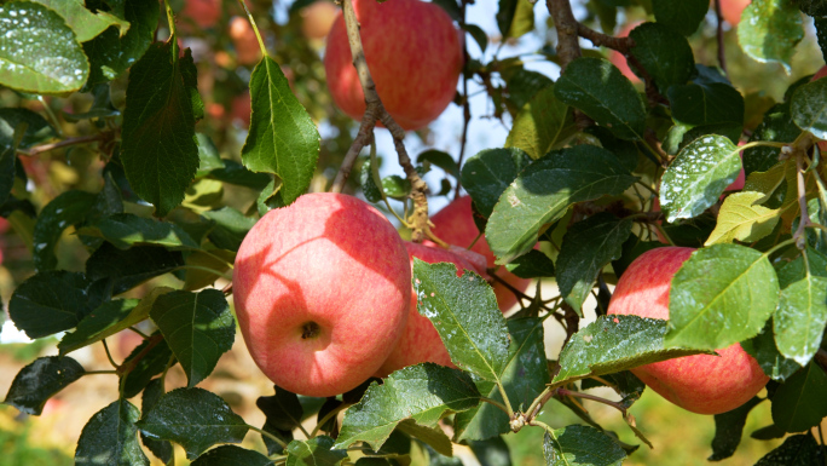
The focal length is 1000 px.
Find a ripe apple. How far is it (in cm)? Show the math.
Location: (322, 292)
Edges: (310, 393), (334, 195)
Size in the image = sqrt((334 - 310)^2 + (393 - 195)^2) = 199 px
True size: about 8.7 cm
Depth = focal length * true size / size in the image = 1000 * 8.7 / 199 = 43.7 cm
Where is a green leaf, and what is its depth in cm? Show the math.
Location: (161, 127)
Edges: (158, 216), (165, 42)
Size in the image = sqrt((165 - 158)^2 + (216 - 42)^2) = 174 px
True size: about 7.4 cm
Depth = focal length * true size / size in the image = 1000 * 7.4 / 174 = 42.5 cm
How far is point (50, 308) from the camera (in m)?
0.491
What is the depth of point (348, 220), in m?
0.442
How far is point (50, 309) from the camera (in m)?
0.491
